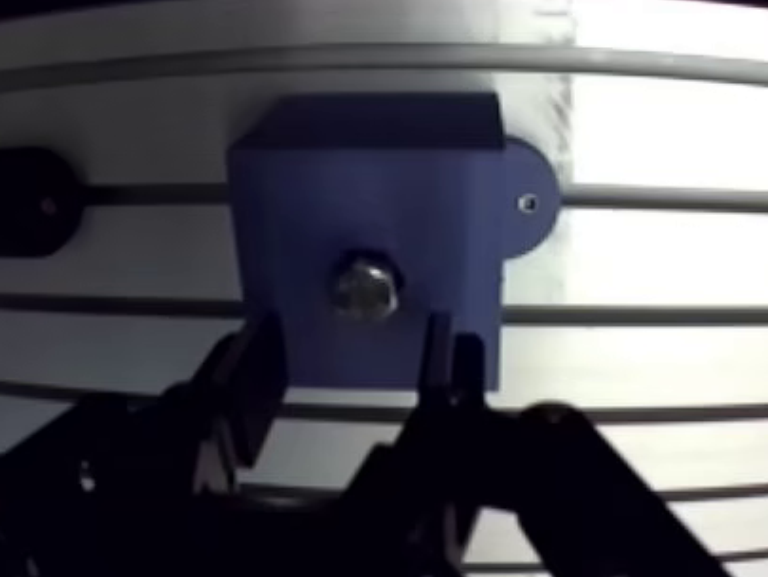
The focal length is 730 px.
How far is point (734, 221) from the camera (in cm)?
26.7
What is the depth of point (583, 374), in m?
0.30
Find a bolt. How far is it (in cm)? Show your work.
Position in the image: (365, 287)
Edges: (332, 289), (399, 289)
Span in pixels = 399 - 332 = 67 px
True span ≈ 1.8 cm
Depth = focal length × true span / span in pixels = 730 × 1.8 / 67 = 19.6 cm
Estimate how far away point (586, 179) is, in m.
0.26
